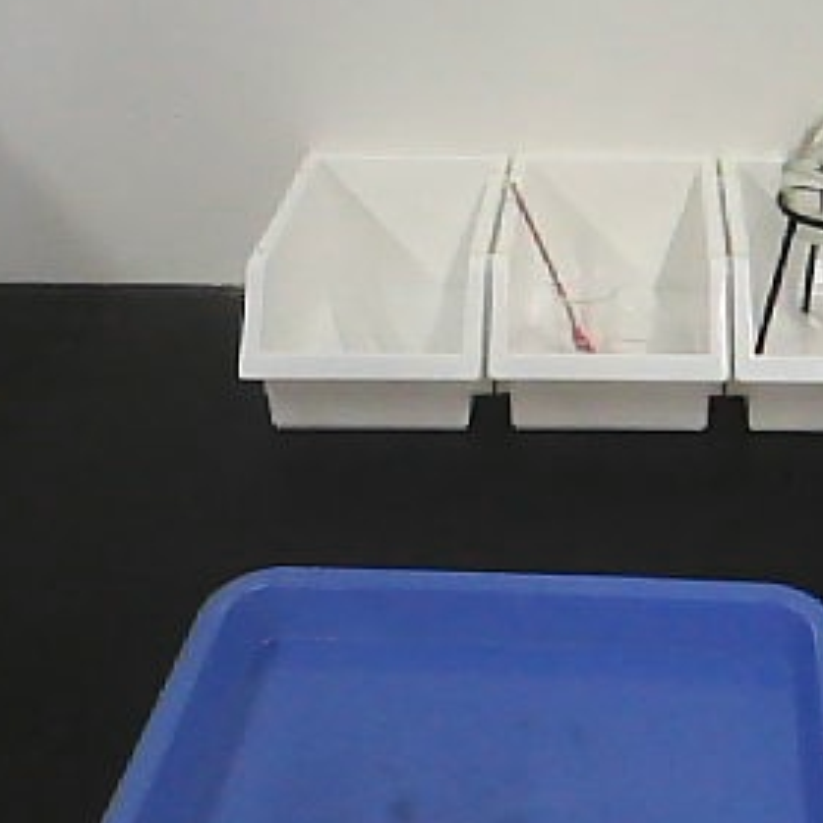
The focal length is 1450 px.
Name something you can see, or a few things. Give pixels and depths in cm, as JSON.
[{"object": "red glass thermometer", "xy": [582, 337], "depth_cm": 103.9}]
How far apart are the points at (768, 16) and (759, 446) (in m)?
0.32
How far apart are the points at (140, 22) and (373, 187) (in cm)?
20.8
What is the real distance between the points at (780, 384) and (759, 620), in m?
0.19
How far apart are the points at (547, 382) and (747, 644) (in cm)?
24.0
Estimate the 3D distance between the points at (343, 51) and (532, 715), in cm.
53.7
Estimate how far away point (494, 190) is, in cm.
108.4
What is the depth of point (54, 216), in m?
1.14
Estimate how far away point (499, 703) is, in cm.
74.0
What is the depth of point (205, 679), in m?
0.72
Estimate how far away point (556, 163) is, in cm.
110.1
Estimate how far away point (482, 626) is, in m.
0.77
